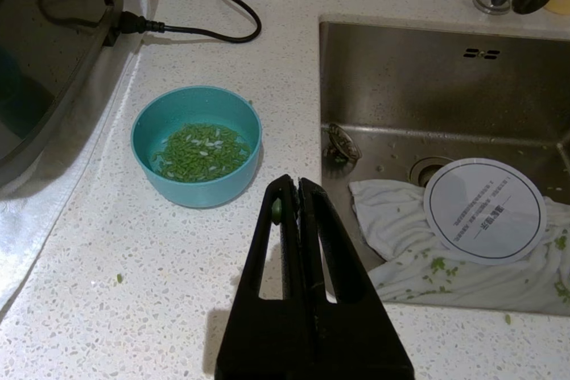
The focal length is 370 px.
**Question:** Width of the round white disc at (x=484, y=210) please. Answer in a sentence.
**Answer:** Side to side, the width of the round white disc at (x=484, y=210) is about 18.2 centimeters.

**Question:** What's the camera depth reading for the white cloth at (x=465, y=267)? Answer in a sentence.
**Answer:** In this image, the depth of the white cloth at (x=465, y=267) is roughly 53.7 centimeters.

